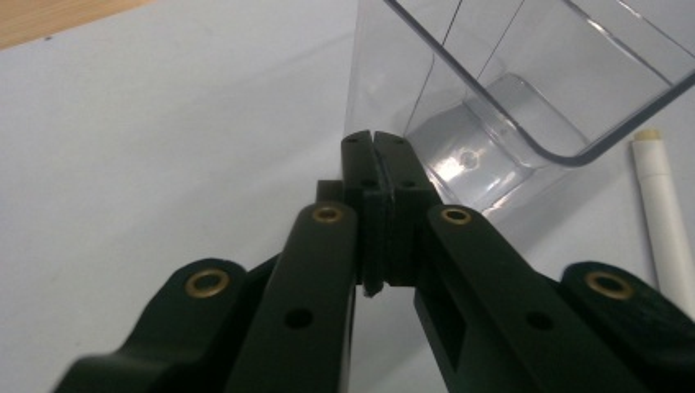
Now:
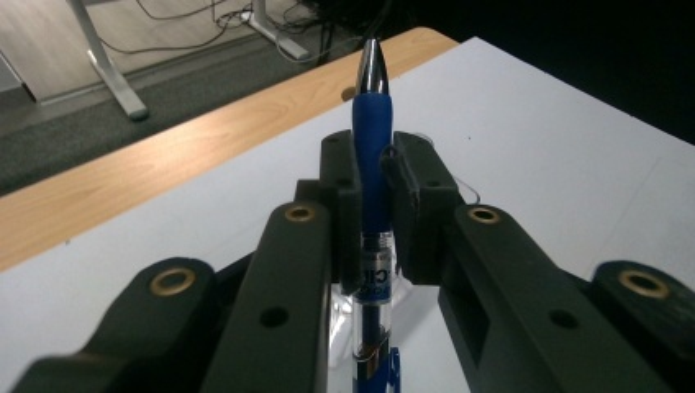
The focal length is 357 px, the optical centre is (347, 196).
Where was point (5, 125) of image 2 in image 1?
out of view
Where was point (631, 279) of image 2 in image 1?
on the gripper
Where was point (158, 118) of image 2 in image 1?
out of view
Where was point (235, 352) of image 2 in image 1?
on the gripper
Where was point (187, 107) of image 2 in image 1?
out of view
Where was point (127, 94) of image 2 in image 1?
out of view
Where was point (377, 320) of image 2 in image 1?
moved
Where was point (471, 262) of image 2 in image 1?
on the gripper
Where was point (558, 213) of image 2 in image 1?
out of view
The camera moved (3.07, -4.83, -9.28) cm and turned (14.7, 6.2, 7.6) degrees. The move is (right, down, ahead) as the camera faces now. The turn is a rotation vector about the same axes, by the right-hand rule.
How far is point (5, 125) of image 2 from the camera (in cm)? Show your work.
Same point in image 1: out of view, so can't triangulate
Depth by eye ≈ 119.1 cm
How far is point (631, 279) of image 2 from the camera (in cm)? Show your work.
Same point in image 1: it moves with the camera, so can't triangulate
Depth by eye ≈ 6.6 cm
